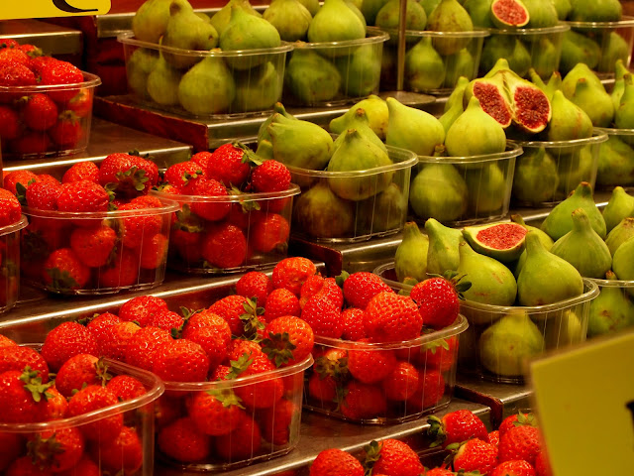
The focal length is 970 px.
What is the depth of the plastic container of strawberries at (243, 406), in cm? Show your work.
Edges: (156, 433), (302, 406)
Physical size: about 24.8 cm
Size in pixels = sqrt((302 - 156)^2 + (433 - 406)^2) = 148 px
Distance from the camera = focal length * physical size / size in pixels = 970 * 24.8 / 148 = 162.5 cm
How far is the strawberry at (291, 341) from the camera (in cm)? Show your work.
Edges: (260, 342), (314, 342)
Physical size: about 9.2 cm
Size in pixels = 314 - 260 = 54 px
Distance from the camera = focal length * physical size / size in pixels = 970 * 9.2 / 54 = 165.3 cm
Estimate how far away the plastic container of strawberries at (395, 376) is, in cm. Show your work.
Edges: (303, 387), (457, 364)
Physical size: about 28.9 cm
Size in pixels = sqrt((457 - 303)^2 + (387 - 364)^2) = 156 px
Distance from the camera = focal length * physical size / size in pixels = 970 * 28.9 / 156 = 179.7 cm
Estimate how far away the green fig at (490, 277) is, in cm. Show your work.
Edges: (466, 242), (466, 300)
Physical size: about 12.0 cm
Size in pixels = 300 - 242 = 58 px
Distance from the camera = focal length * physical size / size in pixels = 970 * 12.0 / 58 = 200.7 cm
